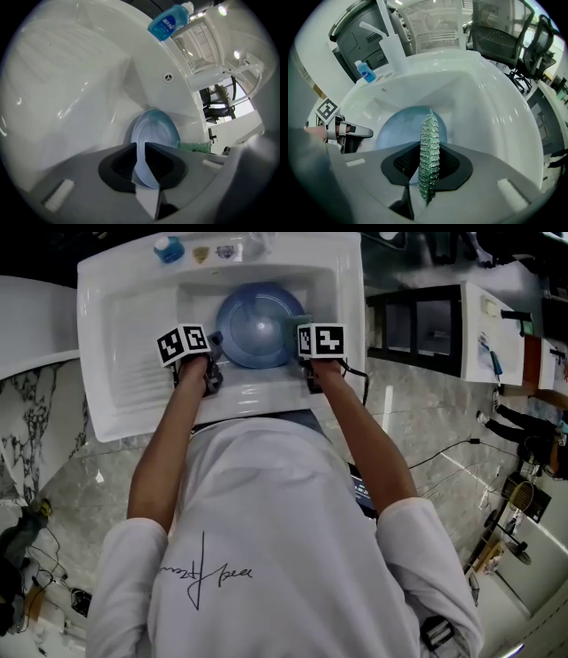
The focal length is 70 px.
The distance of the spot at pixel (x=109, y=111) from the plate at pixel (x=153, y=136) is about 16.2 cm.
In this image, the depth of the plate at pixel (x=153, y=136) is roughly 21.4 cm.
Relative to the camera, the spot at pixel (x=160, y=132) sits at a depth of 24.1 cm.
